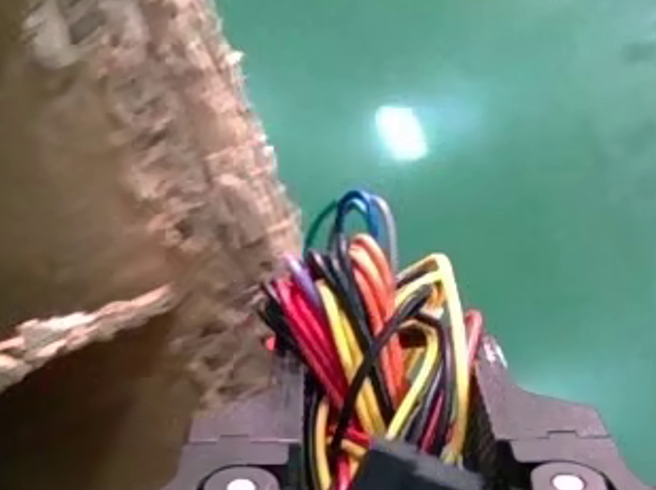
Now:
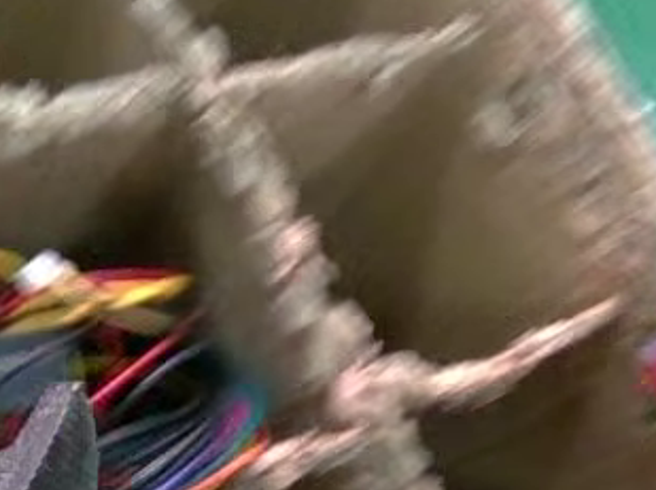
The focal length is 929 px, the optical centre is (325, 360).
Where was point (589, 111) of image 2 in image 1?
[161, 43]
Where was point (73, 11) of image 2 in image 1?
out of view
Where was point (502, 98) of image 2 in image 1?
[59, 4]
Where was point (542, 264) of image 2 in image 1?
[92, 229]
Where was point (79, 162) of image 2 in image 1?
out of view
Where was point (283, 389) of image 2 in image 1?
out of view
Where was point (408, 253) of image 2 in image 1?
out of view
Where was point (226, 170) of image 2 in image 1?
out of view
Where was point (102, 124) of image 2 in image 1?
out of view
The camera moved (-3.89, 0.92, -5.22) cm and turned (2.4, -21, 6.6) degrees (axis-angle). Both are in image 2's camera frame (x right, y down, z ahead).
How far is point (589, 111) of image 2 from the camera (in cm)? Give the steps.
Same point in image 1: (161, 43)
Lens distortion: small
Corrected for the turn = (161, 43) rotated by (-2.4, 21, -6.6) degrees = (472, 88)
Shift in x = 472 - 589 = -117 px
Pixels from centre = 472 - 325 = 147 px
Depth = (focal length * move right - pixels from centre * move ahead) / shift = (929 * (-3.89) - 147 * (-5.22)) / (-117) = (-3613.81 - (-767.34)) / (-117) = -2846.47 / (-117) = 24.3 cm
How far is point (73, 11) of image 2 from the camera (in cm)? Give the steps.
Same point in image 1: out of view, so can't triangulate
Depth by eye ≈ 24.7 cm
